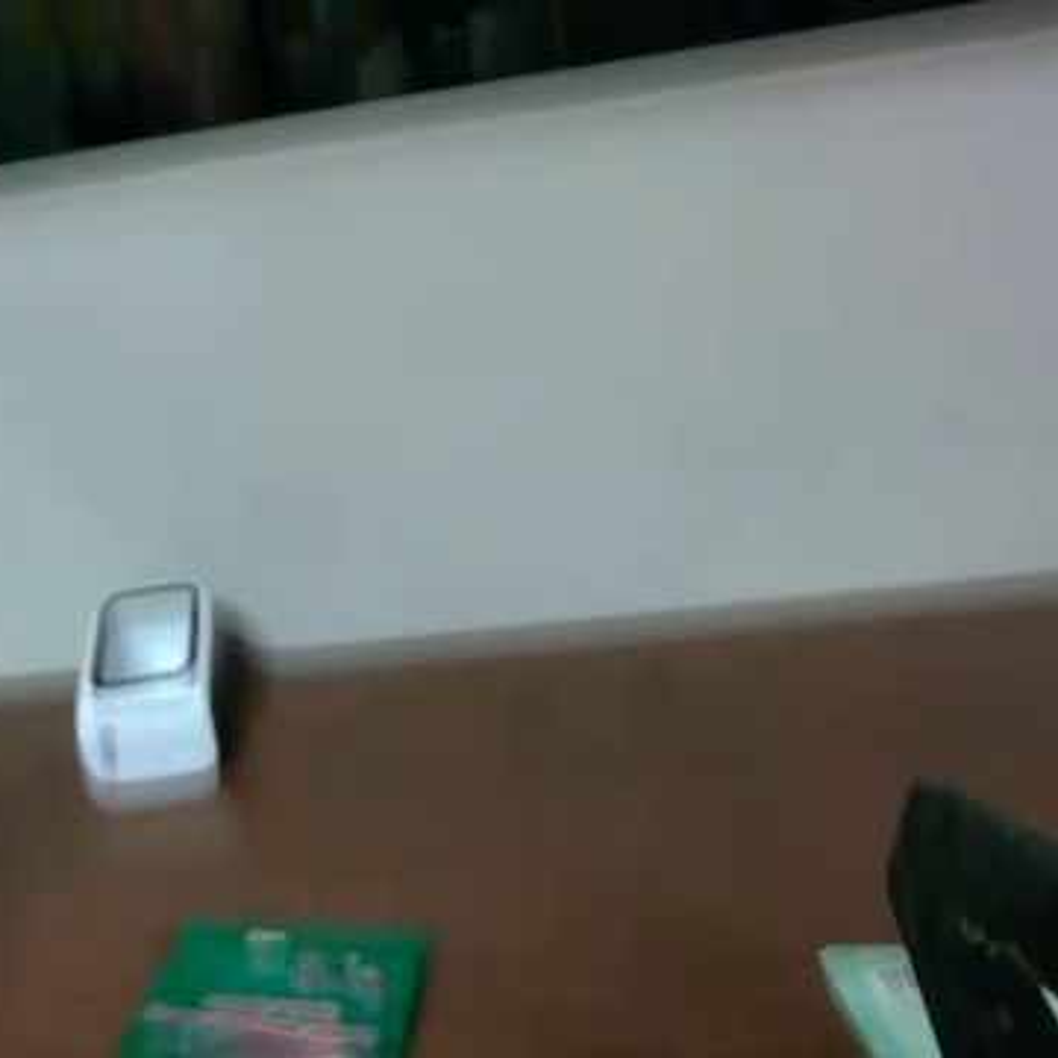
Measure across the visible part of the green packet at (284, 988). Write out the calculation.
Physical size ~ 13.4 cm
Edges: (151, 988), (418, 988)
Apparent size = 418 - 151 = 267 px
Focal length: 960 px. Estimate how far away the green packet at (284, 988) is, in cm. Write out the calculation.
Distance from the camera = focal length * physical size / apparent size = 960 * 13.4 / 267 = 48.2 cm
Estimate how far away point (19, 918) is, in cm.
54.2
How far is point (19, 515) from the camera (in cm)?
71.2
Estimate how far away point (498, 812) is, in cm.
56.3
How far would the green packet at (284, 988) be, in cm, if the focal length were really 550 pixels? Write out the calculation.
Distance from the camera = focal length * physical size / apparent size = 550 * 13.4 / 267 = 27.6 cm
